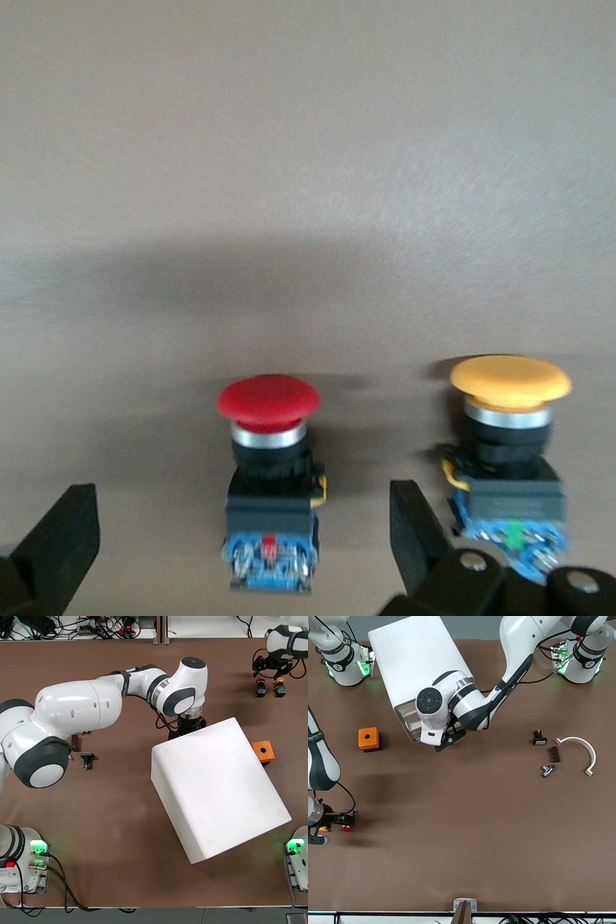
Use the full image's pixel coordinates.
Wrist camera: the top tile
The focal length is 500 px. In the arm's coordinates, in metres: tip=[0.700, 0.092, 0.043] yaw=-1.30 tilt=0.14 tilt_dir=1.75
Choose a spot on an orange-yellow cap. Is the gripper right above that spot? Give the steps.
Orange-yellow cap: at (510, 380)
Where the gripper would land: (254, 466)
Offset right in the image ≈ 0.090 m
Offset up in the image ≈ 0.033 m
Image right, in the arm's axes = (cos(yaw), sin(yaw)) = (cos(-1.30), sin(-1.30)) = (0.267, -0.964)
Image up, in the arm's axes = (-sin(yaw), cos(yaw)) = (0.964, 0.267)
Move = offset right × image right + offset up × image up = 0.090 × (0.267, -0.964) + 0.033 × (0.964, 0.267) = (0.056, -0.078) m
New position = tip + move = (0.700, 0.092) + (0.056, -0.078) = (0.756, 0.014) m
Distance to move = √(0.056² + (-0.078)²) = 0.096 m
Lined up (within 0.02 m)? 0.096 ≥ 0.02, so no
